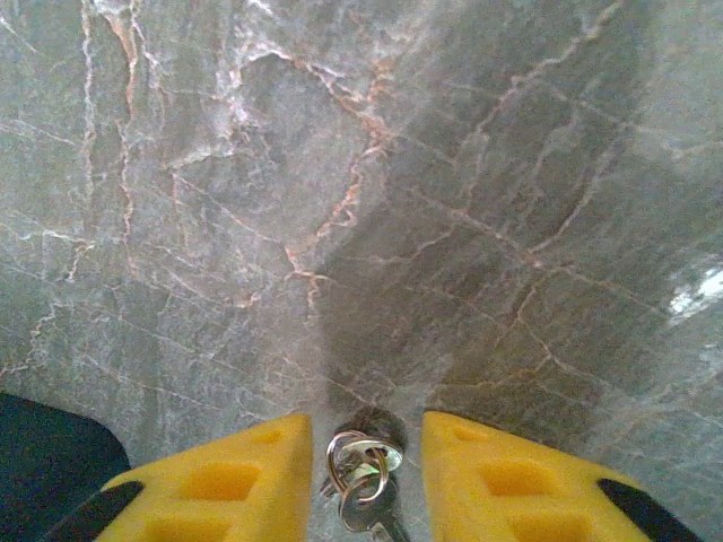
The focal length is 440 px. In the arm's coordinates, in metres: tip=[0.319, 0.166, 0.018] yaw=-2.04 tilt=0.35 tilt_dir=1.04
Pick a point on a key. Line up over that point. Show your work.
Key: pixel (368, 486)
Going straight down, the gripper lands at: (369, 430)
Gap right in the picture ≈ 0.001 m
Gap up in the picture ≈ -0.014 m
Picture right, in the arm's axes = (cos(yaw), sin(yaw)) = (cos(-2.04), sin(-2.04)) = (-0.452, -0.892)
Picture up, in the arm's axes = (-sin(yaw), cos(yaw)) = (0.892, -0.452)
Move = gap right × picture right + gap up × picture up = 0.001 × (-0.452, -0.892) + (-0.014) × (0.892, -0.452) = (-0.013, 0.005) m
Goal = tip + move = (0.319, 0.166) + (-0.013, 0.005) = (0.306, 0.171) m
Distance to move = √((-0.013)² + 0.005²) = 0.014 m
Lined up before moving (within 0.02 m)? 0.014 < 0.02, so yes
